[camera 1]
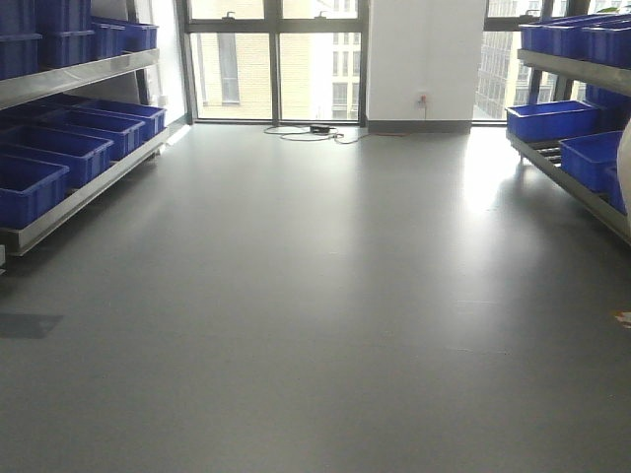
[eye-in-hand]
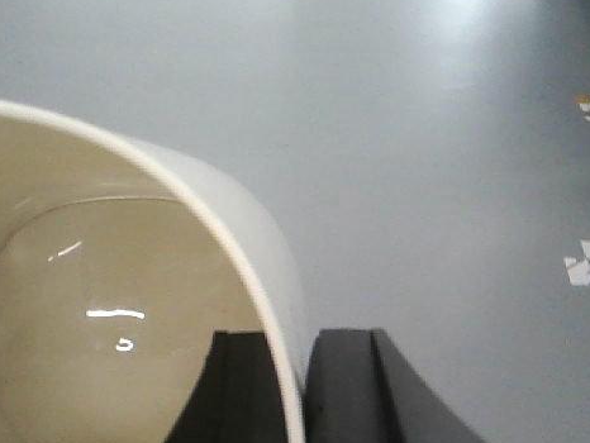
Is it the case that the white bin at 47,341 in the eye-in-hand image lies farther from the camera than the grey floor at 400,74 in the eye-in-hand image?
No.

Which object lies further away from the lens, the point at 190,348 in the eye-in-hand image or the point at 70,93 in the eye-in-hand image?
The point at 70,93 in the eye-in-hand image, by depth.

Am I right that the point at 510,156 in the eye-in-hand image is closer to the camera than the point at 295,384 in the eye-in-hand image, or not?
No.

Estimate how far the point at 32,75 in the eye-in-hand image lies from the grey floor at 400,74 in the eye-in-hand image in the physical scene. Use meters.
Around 1.08 m, point to point.

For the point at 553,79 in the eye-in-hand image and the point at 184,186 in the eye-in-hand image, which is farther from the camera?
The more distant is the point at 553,79 in the eye-in-hand image.

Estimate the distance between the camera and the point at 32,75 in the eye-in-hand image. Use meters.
I'd estimate 1.84 m.

